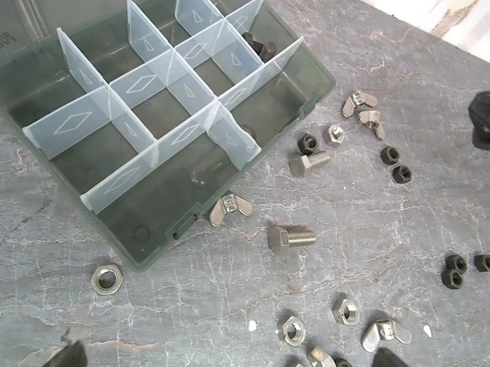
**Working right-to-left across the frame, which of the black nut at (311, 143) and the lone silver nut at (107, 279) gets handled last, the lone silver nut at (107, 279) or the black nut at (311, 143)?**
the lone silver nut

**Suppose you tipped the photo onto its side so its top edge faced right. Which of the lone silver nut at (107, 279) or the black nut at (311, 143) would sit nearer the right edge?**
the black nut

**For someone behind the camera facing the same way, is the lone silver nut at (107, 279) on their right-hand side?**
no

